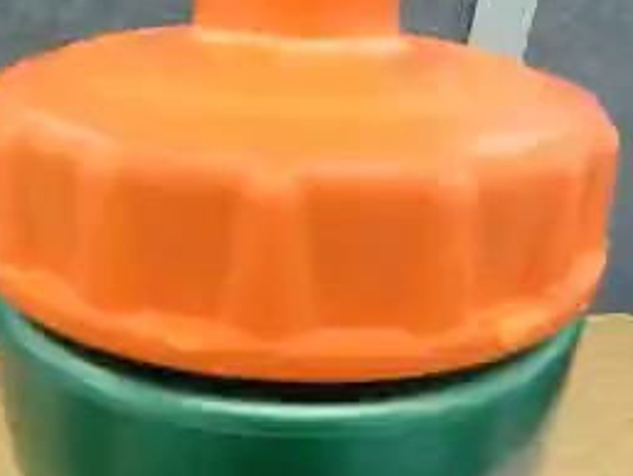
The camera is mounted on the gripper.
Is the camera closer to the point at x=621, y=230 than to the point at x=584, y=368? Reply YES or NO.
Answer:
NO
In this image, is the point at x=38, y=284 over 8.9 cm away from the camera? Reply YES or NO.
Answer:
NO
distance from the point at x=584, y=368 to the point at x=621, y=230, in cm? Reply in plain English.
Answer:
That's roughly 13.9 cm.
